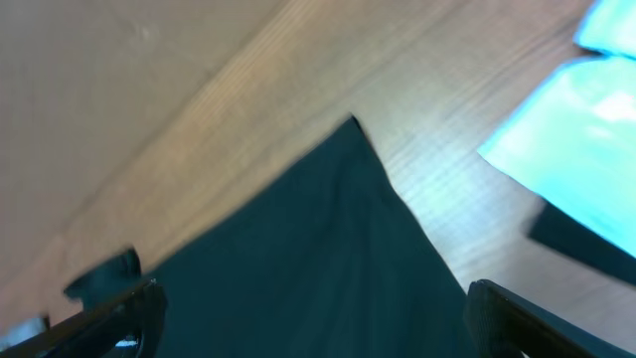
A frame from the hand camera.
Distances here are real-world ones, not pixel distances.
straight-line distance pixel (x=400, y=89) to pixel (x=613, y=330):
26.9 centimetres
straight-line distance pixel (x=340, y=133) to pixel (x=148, y=188):
33.0 centimetres
straight-line distance pixel (x=352, y=148) to pixel (x=196, y=84):
26.9 centimetres
nearest pick (pixel (x=148, y=188), pixel (x=400, y=89)):
Pixel (x=400, y=89)
